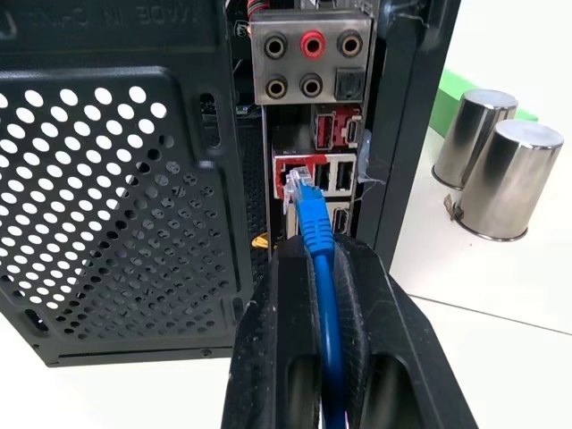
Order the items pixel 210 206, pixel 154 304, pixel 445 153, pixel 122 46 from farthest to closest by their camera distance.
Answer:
pixel 445 153 > pixel 154 304 > pixel 210 206 > pixel 122 46

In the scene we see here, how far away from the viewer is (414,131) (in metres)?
0.13

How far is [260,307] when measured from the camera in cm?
6.6

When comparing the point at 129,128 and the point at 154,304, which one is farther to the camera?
the point at 154,304

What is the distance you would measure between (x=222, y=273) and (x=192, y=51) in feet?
0.33

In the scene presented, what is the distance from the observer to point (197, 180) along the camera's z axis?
0.14 meters

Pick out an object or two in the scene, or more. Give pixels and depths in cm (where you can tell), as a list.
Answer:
- round audio jacks (311, 86): 11.9 cm
- cable (315, 223)
- port (289, 171): 13.6 cm

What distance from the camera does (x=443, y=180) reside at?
369 mm

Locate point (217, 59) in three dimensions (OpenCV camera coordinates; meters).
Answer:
(-0.020, -0.049, 0.111)

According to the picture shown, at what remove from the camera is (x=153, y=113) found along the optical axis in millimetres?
119

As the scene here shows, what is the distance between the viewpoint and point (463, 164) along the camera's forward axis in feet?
1.14

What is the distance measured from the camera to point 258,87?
0.12m

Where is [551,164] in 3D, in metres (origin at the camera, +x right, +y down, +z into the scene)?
(0.204, -0.037, 0.264)

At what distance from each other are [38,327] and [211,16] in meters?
0.18

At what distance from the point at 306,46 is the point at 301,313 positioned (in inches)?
3.33

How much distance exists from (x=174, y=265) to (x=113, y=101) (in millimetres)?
79

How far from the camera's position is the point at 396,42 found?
110 mm
